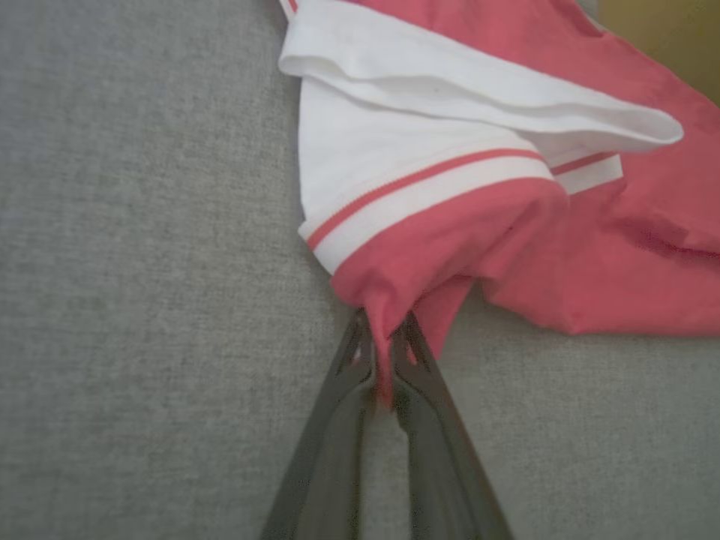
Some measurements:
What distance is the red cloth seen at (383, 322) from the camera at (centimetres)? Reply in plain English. From the viewpoint of this photo, the red cloth seen at (383, 322) is 8.9 cm away.
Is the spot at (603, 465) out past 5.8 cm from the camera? Yep
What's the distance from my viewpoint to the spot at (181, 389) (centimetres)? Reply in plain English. The spot at (181, 389) appears at a camera distance of 8.8 cm.
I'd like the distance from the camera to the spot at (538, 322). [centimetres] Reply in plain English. The depth of the spot at (538, 322) is 13.1 cm.
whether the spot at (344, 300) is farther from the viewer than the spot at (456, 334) Nope
